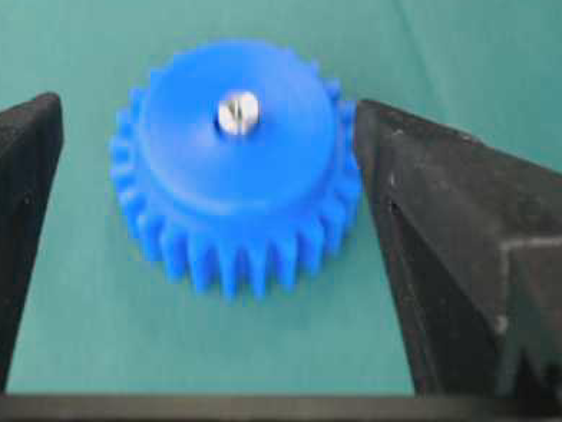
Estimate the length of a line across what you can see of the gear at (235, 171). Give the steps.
Actual size ~ 7.9 cm
Edge pixels: (235, 40), (235, 294)
Apparent size = 294 - 40 = 254 px
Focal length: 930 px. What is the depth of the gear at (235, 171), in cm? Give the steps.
Distance = focal length * actual size / apparent size = 930 * 7.9 / 254 = 28.9 cm
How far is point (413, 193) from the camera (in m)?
0.130
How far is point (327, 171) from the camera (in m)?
0.272
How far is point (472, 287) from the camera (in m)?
0.107
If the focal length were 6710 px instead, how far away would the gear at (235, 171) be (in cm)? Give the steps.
Distance = focal length * actual size / apparent size = 6710 * 7.9 / 254 = 208.7 cm
